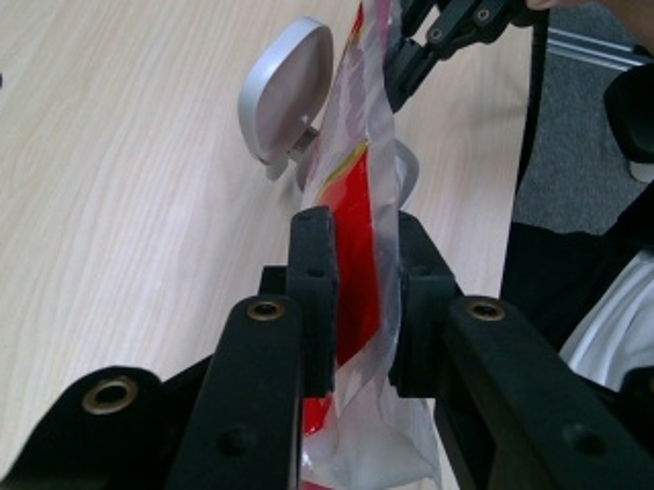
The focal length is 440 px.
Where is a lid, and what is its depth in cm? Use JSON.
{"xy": [285, 88], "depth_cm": 23.6}
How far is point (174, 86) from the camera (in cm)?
42.2
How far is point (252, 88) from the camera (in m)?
0.22
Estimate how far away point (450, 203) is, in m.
0.39
